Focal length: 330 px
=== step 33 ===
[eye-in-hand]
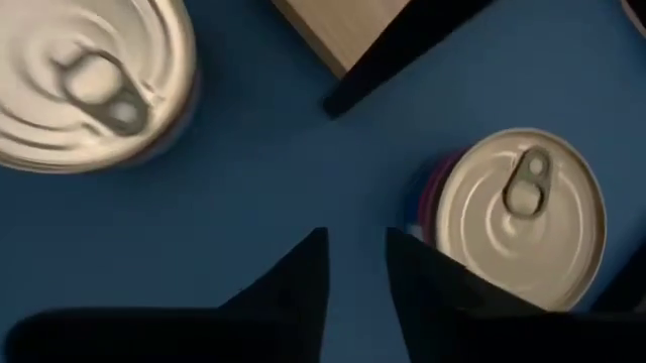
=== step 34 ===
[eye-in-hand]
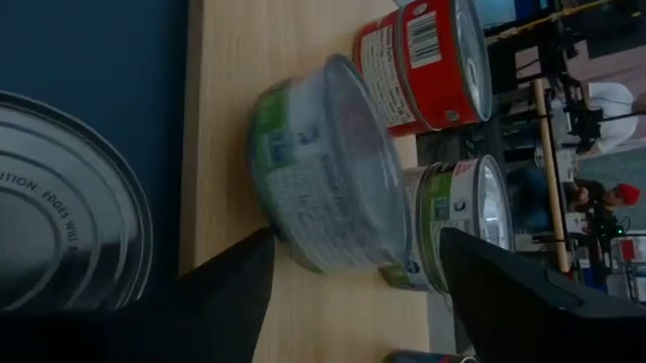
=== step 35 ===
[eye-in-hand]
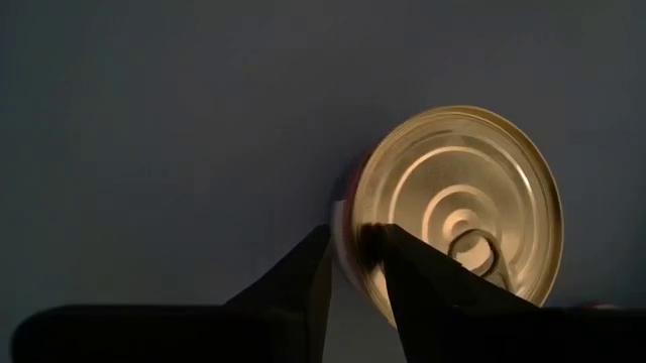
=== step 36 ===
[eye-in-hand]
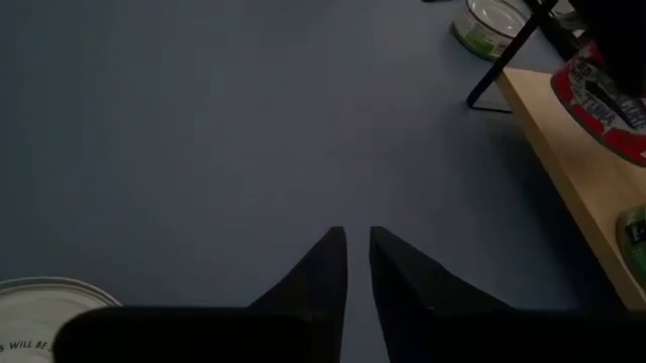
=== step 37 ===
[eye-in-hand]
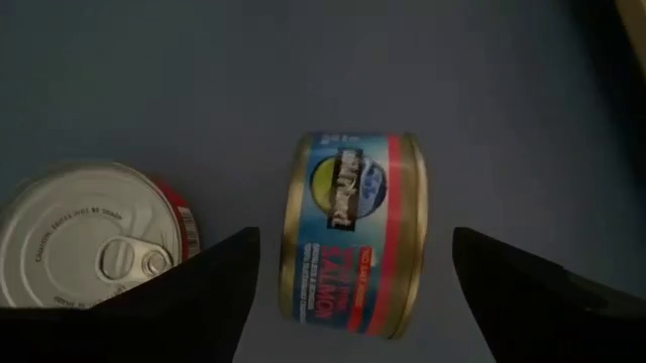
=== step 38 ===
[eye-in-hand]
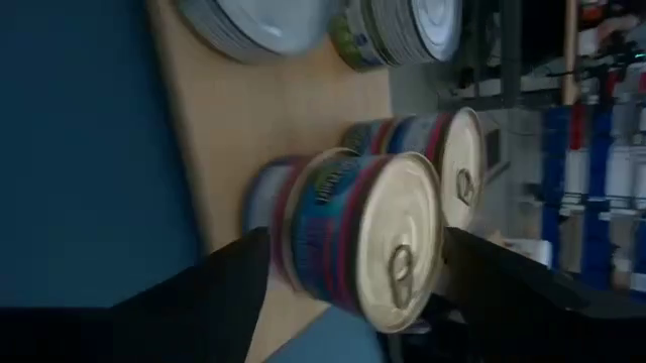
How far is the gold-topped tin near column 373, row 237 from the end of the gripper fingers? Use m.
The gap between the jaw tips and the gold-topped tin near column 373, row 237 is about 0.029 m.
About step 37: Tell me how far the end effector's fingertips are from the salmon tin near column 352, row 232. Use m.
Distance from the claw tips to the salmon tin near column 352, row 232 is estimated at 0.009 m.
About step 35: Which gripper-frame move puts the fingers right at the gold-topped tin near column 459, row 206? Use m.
In the tool frame, the gold-topped tin near column 459, row 206 is offset from the fingertips by 0.038 m to the right, 0.007 m up and 0.012 m forward.
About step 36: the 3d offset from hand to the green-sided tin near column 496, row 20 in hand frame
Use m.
In the tool frame, the green-sided tin near column 496, row 20 is offset from the fingertips by 0.175 m to the right, 0.099 m up and 0.302 m forward.
